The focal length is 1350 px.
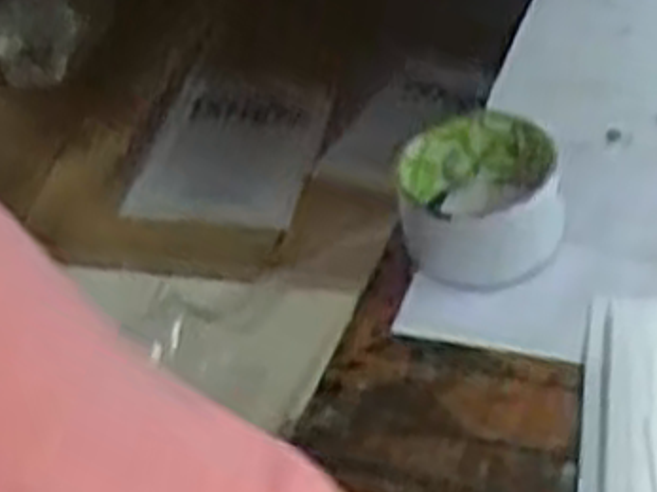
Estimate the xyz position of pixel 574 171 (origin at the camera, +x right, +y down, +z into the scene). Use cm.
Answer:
(13.6, -4.1, 74.0)

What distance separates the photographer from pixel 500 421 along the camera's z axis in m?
0.607

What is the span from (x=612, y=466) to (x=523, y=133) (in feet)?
0.607

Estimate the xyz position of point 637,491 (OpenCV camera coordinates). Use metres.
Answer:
(0.131, 0.105, 0.569)

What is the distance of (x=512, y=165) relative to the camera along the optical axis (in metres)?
0.696

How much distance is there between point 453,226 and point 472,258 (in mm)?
21

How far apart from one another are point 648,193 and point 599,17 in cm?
20.9

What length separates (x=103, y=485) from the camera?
0.315 meters

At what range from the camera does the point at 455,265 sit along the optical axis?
0.652 m

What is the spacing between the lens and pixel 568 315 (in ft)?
2.082

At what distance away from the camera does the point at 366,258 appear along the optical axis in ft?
6.379

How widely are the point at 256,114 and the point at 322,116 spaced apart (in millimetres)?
107

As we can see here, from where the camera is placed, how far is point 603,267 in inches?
25.94

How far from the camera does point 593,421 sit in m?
0.592

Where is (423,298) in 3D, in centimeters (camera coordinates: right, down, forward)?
(4.6, 2.5, 66.1)

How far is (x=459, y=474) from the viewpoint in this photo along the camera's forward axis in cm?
58.4
